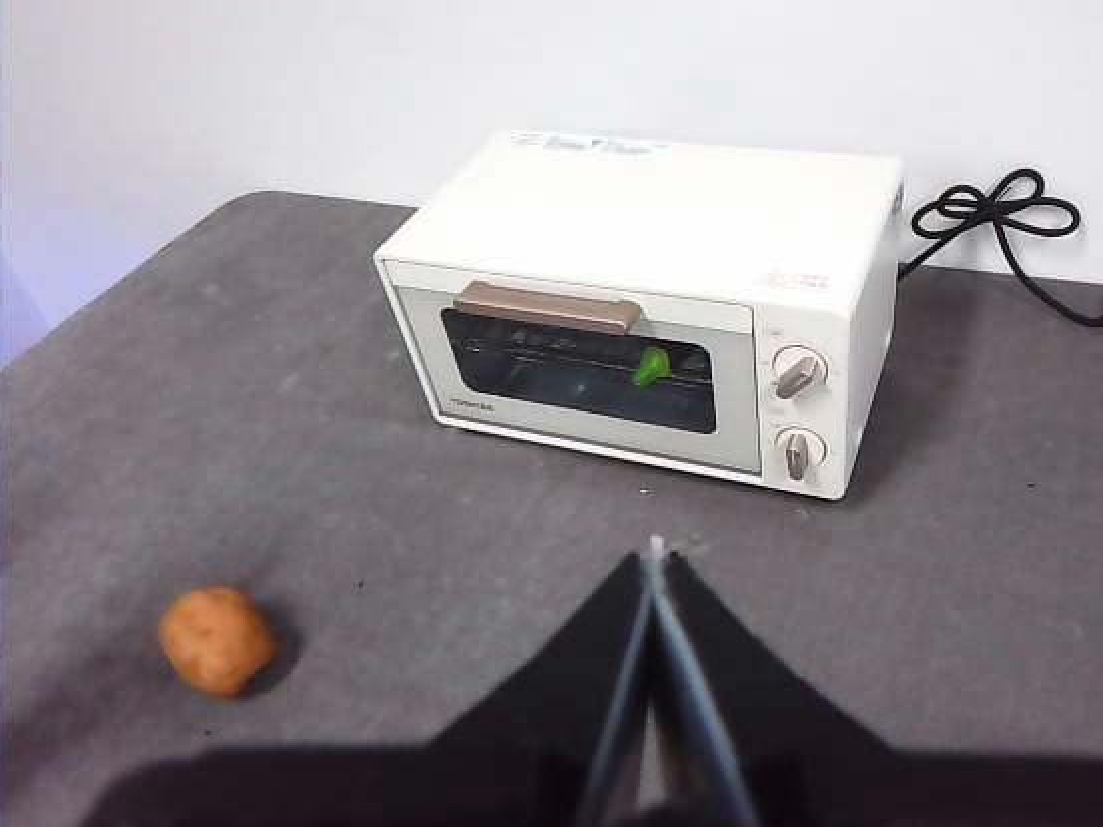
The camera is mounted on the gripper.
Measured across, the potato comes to 8 centimeters.
